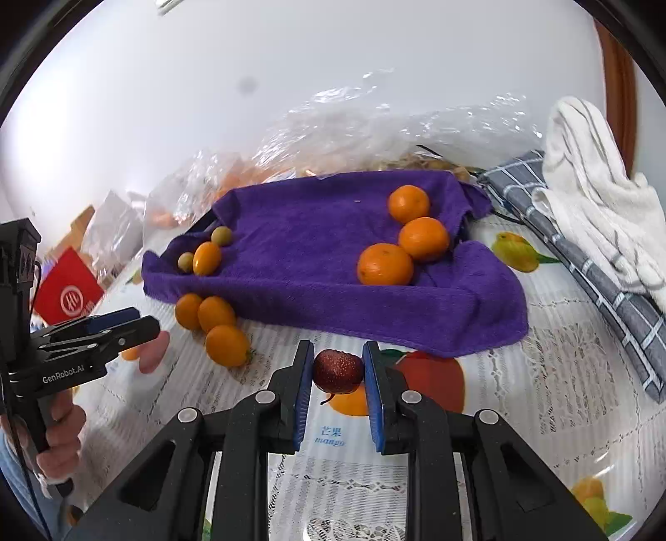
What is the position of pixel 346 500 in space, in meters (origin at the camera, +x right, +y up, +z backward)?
(0.005, -0.111, -0.097)

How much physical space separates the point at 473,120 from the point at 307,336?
294mm

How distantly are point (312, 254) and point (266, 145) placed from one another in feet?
0.865

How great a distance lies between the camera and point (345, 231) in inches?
10.47

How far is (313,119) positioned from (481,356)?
394 mm

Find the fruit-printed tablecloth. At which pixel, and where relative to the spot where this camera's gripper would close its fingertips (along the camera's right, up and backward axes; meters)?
(541, 375), offset (0.127, -0.021, 0.013)

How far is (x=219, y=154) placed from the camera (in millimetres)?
392

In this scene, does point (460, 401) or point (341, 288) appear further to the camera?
point (341, 288)

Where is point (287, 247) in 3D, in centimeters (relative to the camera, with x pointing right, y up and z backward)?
(-5.3, 3.8, -26.7)

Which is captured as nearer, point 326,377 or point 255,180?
point 326,377

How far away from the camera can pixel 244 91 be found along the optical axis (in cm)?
34.0

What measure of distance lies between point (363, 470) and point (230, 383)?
0.110 meters

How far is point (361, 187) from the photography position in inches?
12.08

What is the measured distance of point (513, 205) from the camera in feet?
0.722

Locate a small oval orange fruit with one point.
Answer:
[206, 258]

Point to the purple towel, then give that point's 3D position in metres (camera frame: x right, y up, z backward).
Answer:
(316, 250), at (-0.020, 0.033, -0.252)

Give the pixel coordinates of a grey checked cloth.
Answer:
(583, 258)

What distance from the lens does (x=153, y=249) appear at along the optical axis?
0.377 meters

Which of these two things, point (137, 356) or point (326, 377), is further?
point (137, 356)

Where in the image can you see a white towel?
[595, 187]

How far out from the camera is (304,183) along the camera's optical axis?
32.9 centimetres

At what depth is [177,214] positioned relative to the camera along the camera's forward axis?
38.9 centimetres

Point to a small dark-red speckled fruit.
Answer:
[338,371]
